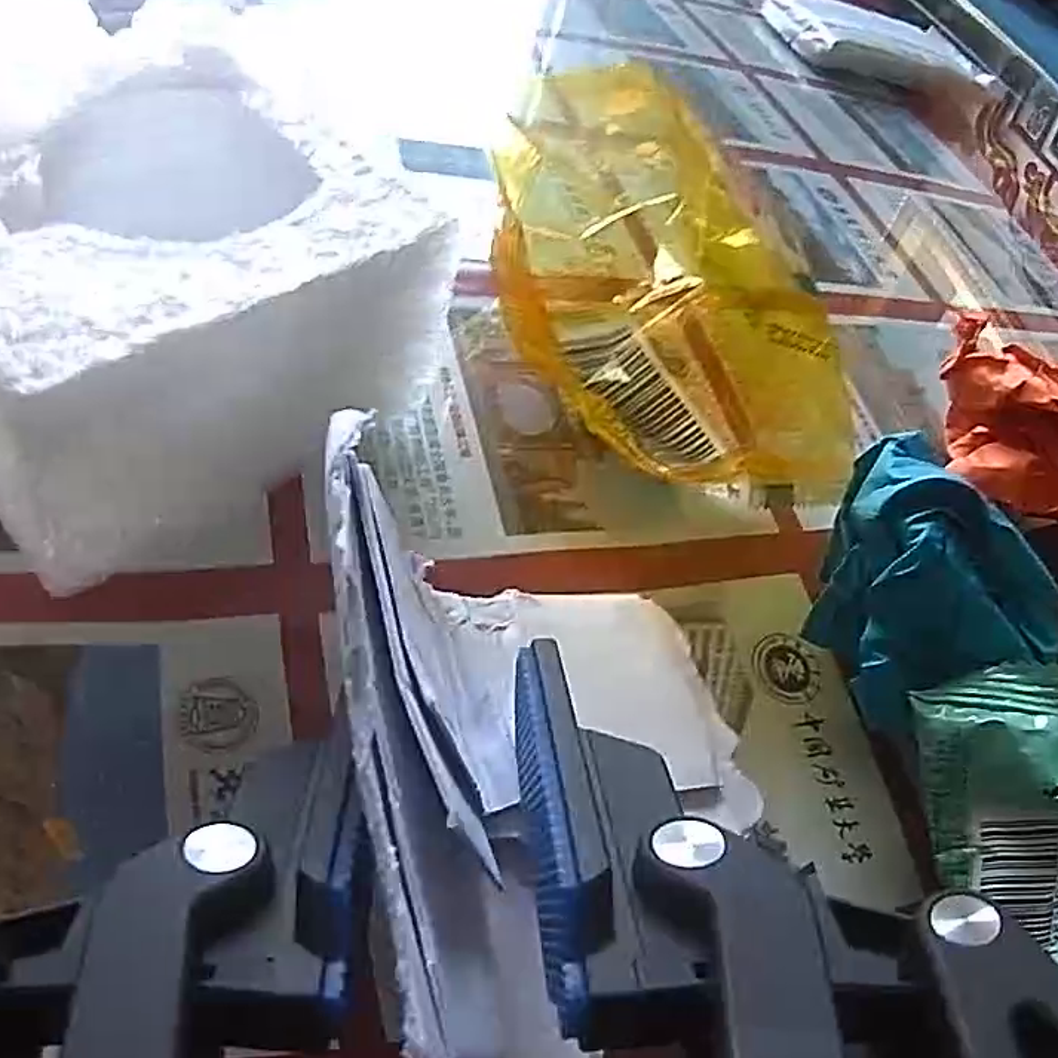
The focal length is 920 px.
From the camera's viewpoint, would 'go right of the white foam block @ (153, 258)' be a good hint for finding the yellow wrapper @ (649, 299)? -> Yes.
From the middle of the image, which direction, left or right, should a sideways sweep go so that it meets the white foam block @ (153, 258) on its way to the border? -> Left.
